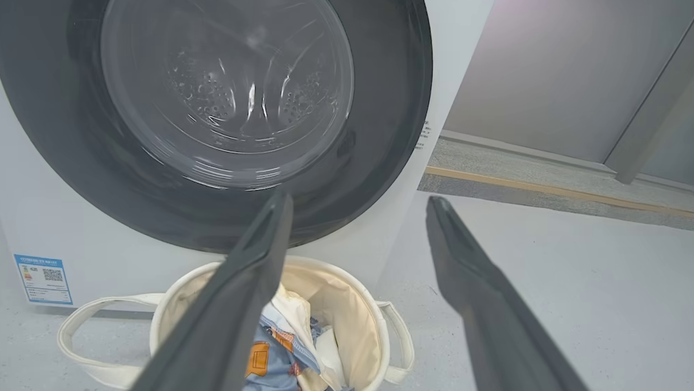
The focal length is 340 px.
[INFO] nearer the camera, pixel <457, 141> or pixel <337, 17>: pixel <337, 17>
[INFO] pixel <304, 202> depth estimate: 493 millimetres
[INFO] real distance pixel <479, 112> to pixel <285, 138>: 1246 millimetres
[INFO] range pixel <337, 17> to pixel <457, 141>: 1219 millimetres
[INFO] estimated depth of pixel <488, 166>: 1370 millimetres
